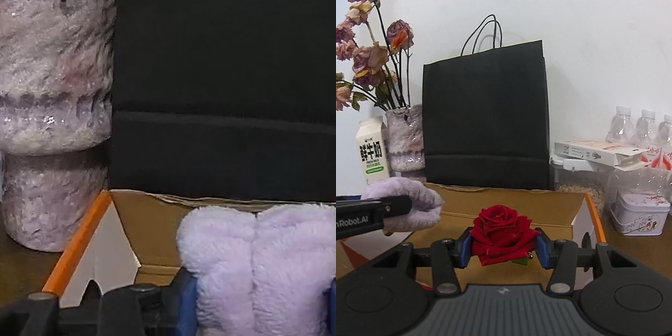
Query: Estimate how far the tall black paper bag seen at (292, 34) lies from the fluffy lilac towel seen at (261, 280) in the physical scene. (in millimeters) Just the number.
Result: 230
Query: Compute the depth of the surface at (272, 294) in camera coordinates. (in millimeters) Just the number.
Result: 120
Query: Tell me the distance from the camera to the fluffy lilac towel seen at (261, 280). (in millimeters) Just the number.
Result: 122
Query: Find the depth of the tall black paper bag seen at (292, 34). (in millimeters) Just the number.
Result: 308
